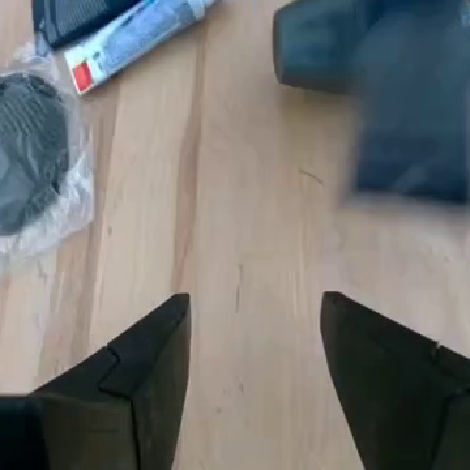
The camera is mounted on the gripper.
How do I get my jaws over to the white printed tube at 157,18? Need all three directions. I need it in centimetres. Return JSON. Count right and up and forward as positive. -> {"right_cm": -4.2, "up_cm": 8.6, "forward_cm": 15.4}
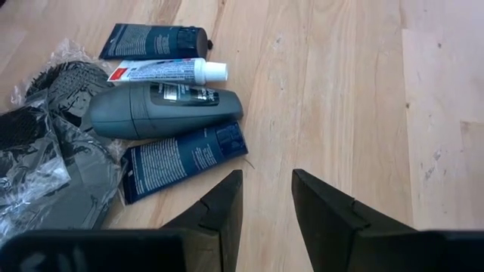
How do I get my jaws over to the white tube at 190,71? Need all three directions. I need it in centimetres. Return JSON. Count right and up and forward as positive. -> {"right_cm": -5.6, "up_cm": 3.5, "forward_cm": 11.8}
